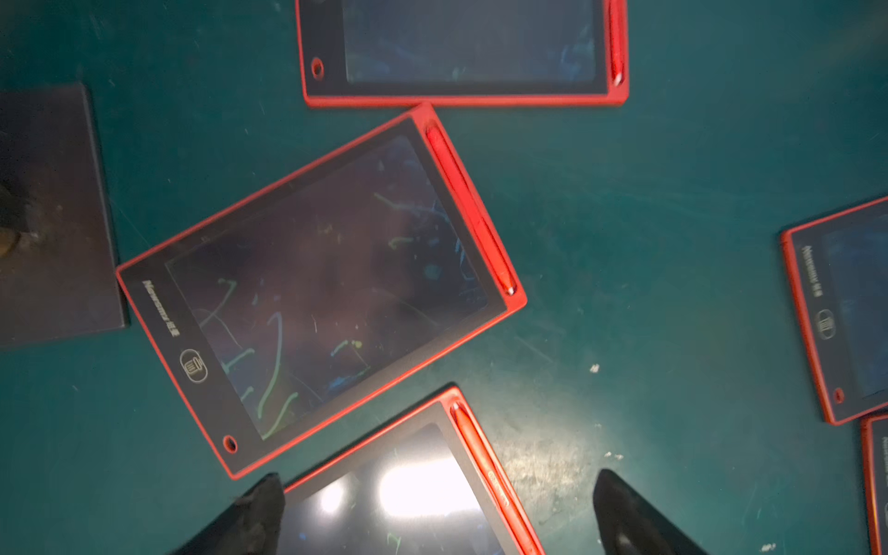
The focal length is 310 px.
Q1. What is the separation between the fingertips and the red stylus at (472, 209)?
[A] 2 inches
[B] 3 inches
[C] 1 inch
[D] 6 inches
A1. [D]

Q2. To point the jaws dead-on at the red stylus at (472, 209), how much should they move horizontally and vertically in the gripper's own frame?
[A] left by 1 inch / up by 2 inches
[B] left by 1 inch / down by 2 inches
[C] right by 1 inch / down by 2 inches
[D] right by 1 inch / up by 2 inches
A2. [D]

